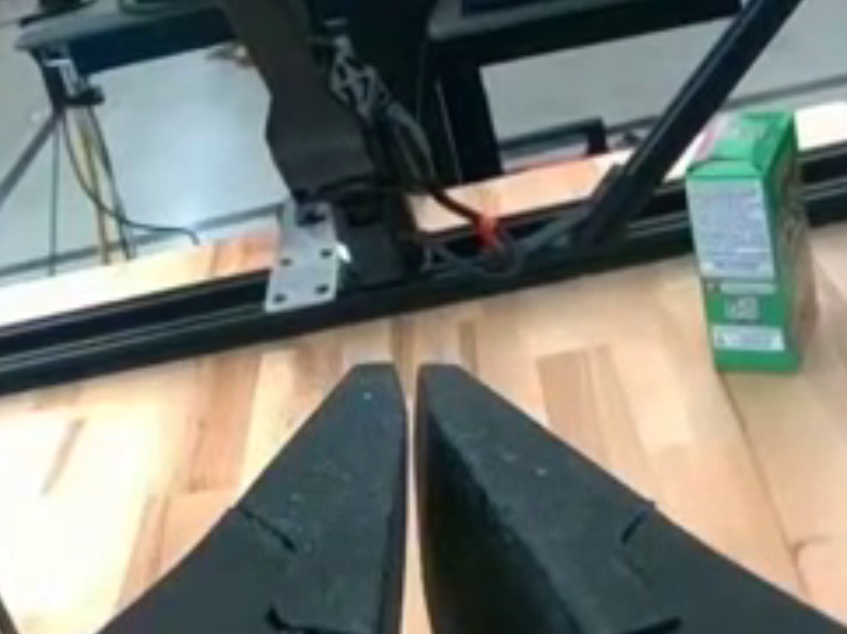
Operator: How long does the green cereal box near (740, 187) measure from end to end, in meters?
Robot: About 0.135m.
